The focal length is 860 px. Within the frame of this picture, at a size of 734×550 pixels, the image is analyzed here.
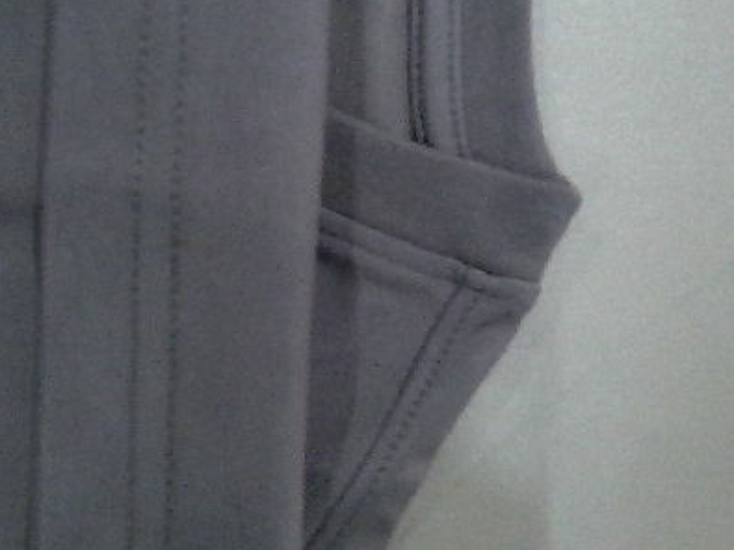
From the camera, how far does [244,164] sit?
143 mm

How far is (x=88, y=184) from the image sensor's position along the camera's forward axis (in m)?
0.137

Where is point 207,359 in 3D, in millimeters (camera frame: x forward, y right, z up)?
(140, -26, -14)

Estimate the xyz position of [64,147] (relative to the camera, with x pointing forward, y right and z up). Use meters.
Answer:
(0.136, -0.049, 0.021)

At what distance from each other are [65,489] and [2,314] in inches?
1.18

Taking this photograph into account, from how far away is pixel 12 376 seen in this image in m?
0.134

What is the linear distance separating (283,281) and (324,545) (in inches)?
1.84

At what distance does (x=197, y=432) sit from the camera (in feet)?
0.459

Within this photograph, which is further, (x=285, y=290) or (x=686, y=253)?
(x=686, y=253)

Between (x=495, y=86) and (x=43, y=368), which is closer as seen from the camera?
(x=43, y=368)

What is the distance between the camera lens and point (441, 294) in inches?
6.11

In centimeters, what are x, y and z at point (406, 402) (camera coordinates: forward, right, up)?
(15.3, 0.7, -2.3)

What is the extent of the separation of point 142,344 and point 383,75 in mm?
63

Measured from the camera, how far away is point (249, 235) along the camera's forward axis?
0.142 m

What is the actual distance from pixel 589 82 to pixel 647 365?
0.056 m

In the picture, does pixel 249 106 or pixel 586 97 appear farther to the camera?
pixel 586 97

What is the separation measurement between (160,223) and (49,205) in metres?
0.018

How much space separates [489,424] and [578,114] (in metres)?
0.061

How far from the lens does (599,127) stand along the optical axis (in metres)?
0.169

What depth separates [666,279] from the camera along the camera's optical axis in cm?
17.3

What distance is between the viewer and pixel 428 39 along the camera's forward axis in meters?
0.156
